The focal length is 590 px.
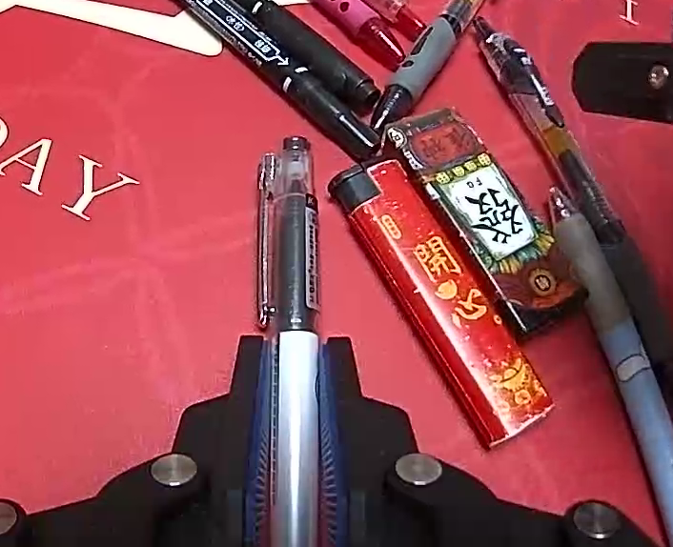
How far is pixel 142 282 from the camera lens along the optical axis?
13.7 cm

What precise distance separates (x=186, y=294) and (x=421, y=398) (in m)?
0.061

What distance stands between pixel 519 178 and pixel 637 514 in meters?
0.099

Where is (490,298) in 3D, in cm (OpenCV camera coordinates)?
(3.7, 0.6, 13.8)

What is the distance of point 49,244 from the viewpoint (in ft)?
0.453

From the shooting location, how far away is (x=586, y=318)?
14.6 cm

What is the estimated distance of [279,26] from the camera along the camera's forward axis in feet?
0.556

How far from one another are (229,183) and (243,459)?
8.5 cm

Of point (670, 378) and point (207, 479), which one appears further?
point (670, 378)

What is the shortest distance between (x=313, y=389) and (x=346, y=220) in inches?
1.94

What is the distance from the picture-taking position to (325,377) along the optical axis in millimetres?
111

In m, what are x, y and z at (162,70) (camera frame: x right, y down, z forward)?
(-0.054, -0.063, 0.168)

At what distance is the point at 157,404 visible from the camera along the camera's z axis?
0.125 metres

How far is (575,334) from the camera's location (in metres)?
0.144

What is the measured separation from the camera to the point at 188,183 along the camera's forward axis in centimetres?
15.1

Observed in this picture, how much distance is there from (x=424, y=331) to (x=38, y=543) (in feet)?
0.309

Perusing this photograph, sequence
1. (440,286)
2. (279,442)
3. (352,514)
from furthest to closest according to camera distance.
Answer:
(440,286) → (279,442) → (352,514)

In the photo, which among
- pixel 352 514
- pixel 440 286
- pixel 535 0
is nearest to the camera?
pixel 352 514

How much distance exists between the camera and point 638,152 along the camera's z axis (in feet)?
0.577

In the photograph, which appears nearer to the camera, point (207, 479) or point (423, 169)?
point (207, 479)

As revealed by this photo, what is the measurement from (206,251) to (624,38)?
0.185m

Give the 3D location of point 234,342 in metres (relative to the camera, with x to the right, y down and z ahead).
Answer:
(-0.023, 0.016, 0.133)

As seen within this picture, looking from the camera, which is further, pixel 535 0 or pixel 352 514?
pixel 535 0
